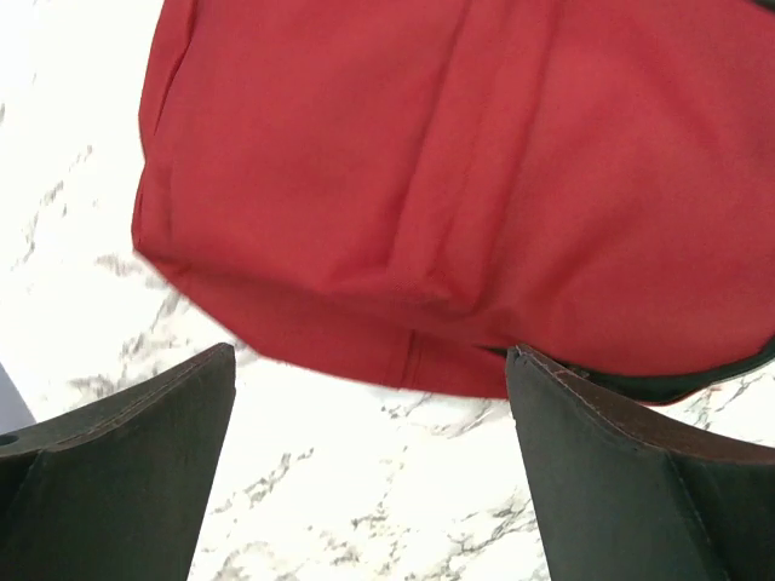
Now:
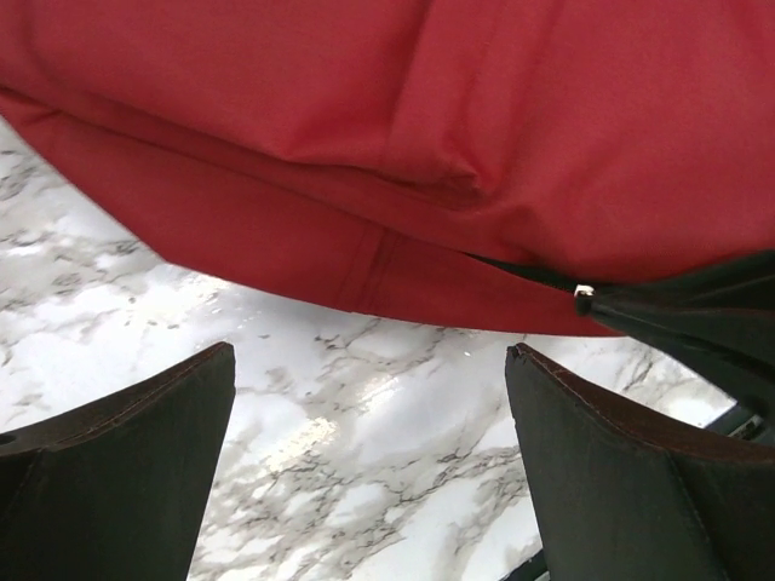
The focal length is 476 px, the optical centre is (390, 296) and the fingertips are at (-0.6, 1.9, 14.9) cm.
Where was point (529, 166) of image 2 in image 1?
[506, 278]
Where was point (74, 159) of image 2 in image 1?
[201, 295]
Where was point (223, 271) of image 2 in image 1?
[303, 361]
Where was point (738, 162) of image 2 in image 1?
[704, 255]
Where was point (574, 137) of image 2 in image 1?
[544, 251]
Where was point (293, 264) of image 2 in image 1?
[350, 355]
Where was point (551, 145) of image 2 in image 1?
[524, 260]
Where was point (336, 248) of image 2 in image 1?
[379, 343]
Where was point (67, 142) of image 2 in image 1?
[196, 283]
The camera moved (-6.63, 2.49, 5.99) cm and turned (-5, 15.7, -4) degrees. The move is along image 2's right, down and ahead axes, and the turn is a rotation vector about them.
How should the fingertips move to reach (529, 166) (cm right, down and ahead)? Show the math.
Match in image 1: (506, 278)
Lens distortion: small
With the camera's turn undone = (506, 278) rotated by (5, -15.7, 4) degrees = (376, 241)
Parallax in x = 376 − 529 = -153 px
Pixels from centre = 376 − 390 = -14 px
Depth = (focal length × move right − pixels from centre × move ahead) ÷ parallax = (476 × (-6.63) − (-14) × 5.99) ÷ (-153) = (-3155.88 − (-83.86)) ÷ (-153) = -3072.02 ÷ (-153) = 20.1 cm
Right of the camera = (x − centre x) × depth ÷ focal length = (529 − 390) × 20.1 ÷ 476 = 5.9 cm
Down from the camera = (y − centre y) × depth ÷ focal length = (166 − 296) × 20.1 ÷ 476 = -5.5 cm
From the fingertips = (right, down, depth) − fingertips = (5.9, -5.5, 20.1) − (-0.6, 1.9, 14.9) = (6.5, -7.4, 5.2) cm
Is that point where the fingertips would close? no
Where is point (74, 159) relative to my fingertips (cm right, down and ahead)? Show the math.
Match in image 1: (201, 295)
Lens distortion: small
With the camera's turn undone = (201, 295) rotated by (5, -15.7, 4) degrees = (27, 229)
Parallax in y = 229 − 159 = 70 px
Pixels from centre = 229 − 296 = -67 px
Depth = (focal length × move down − pixels from centre × move ahead) ÷ parallax = (476 × 2.49 − (-67) × 5.99) ÷ 70 = (1185.24 − (-401.33)) ÷ 70 = 1586.57 ÷ 70 = 22.7 cm
Right of the camera ≈ -15.3 cm
Down from the camera ≈ -6.6 cm
From the fingertips = (right, down, depth) − fingertips = (-15.3, -6.6, 22.7) − (-0.6, 1.9, 14.9) = (-14.7, -8.5, 7.8) cm
Is that point where the fingertips would close? no
